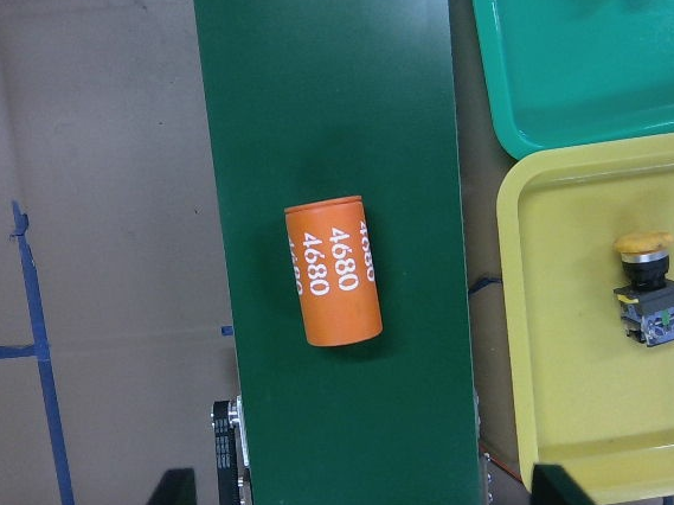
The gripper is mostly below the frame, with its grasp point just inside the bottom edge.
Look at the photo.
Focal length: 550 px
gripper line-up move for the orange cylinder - left 7 millimetres, up 68 millimetres
